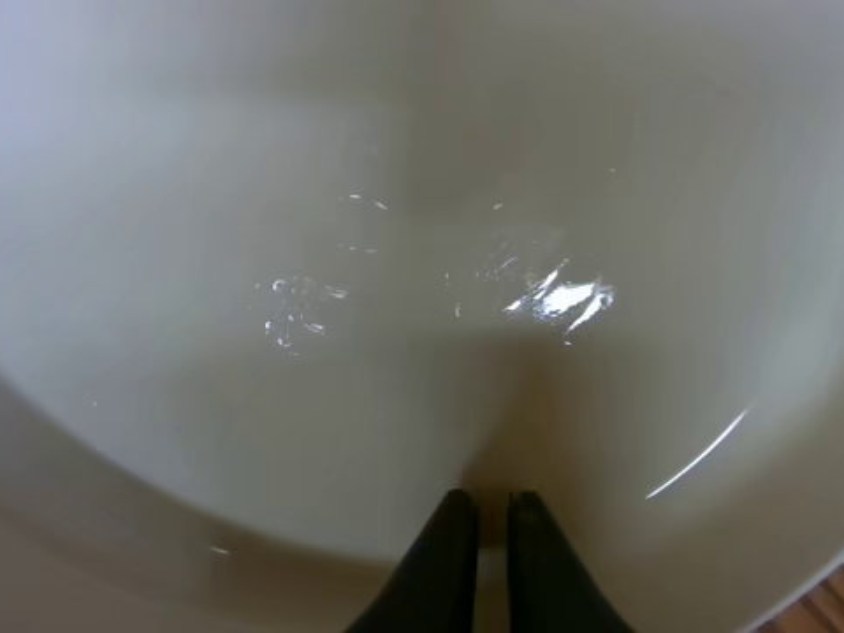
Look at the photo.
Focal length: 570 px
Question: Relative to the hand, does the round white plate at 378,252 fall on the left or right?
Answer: I'd say left.

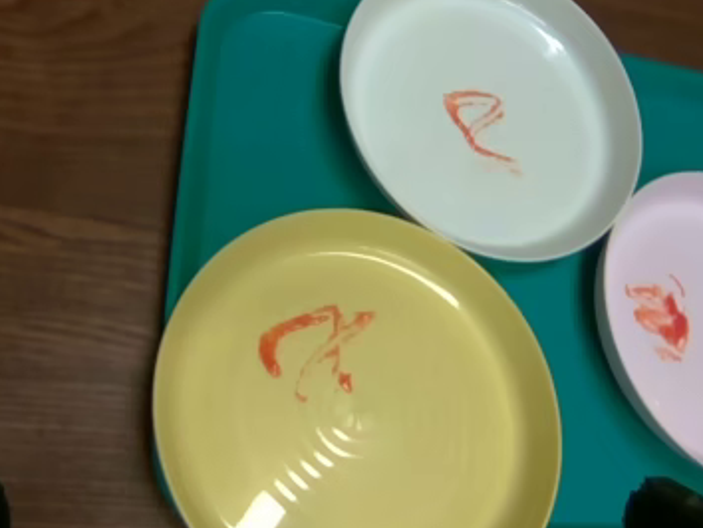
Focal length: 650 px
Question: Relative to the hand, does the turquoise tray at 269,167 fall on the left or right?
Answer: I'd say left.

